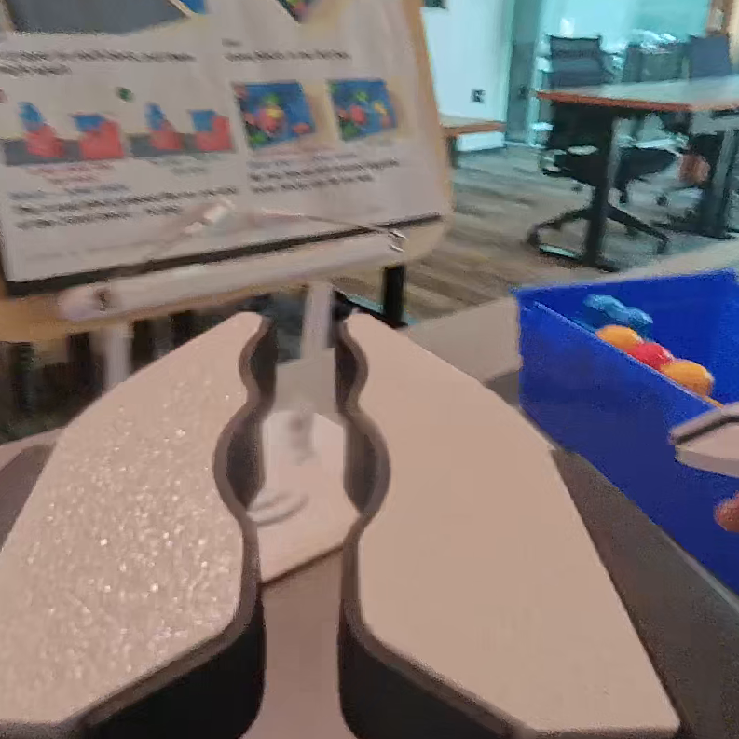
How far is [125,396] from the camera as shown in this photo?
0.100 meters

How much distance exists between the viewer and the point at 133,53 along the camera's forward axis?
37.9cm

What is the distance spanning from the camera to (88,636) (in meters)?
0.068

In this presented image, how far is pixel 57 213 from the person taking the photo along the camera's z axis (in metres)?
0.353

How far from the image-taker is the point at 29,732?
0.060m

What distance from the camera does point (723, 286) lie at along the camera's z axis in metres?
0.667
